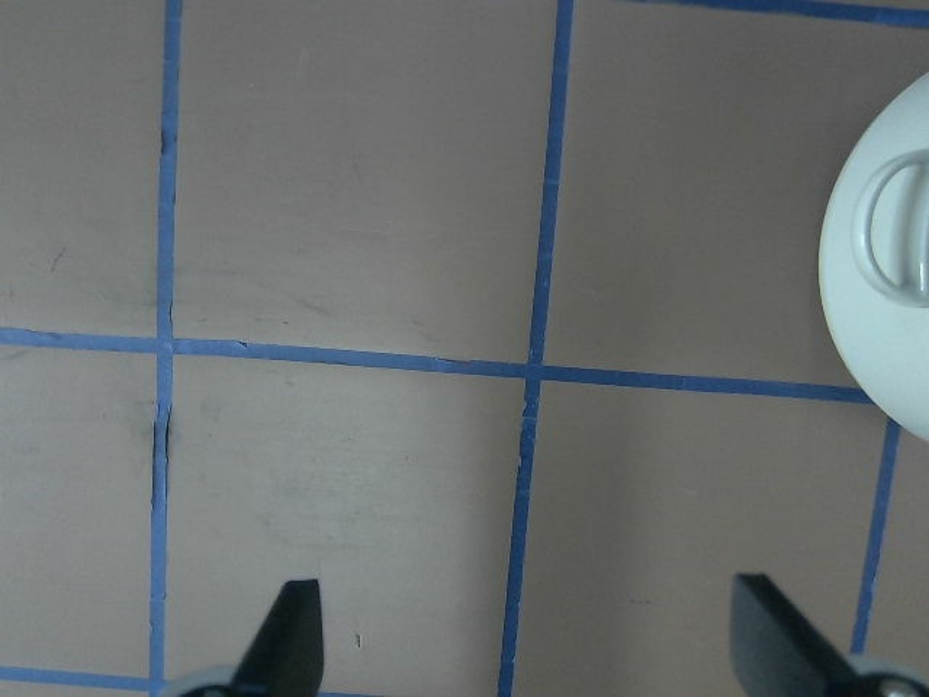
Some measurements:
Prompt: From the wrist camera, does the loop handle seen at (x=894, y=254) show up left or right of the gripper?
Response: right

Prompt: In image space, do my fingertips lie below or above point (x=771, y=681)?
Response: above

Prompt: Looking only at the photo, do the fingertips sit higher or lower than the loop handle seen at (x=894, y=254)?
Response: lower

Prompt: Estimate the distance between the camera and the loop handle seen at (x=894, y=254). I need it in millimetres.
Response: about 320 millimeters

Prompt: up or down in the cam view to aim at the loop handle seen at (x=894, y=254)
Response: up

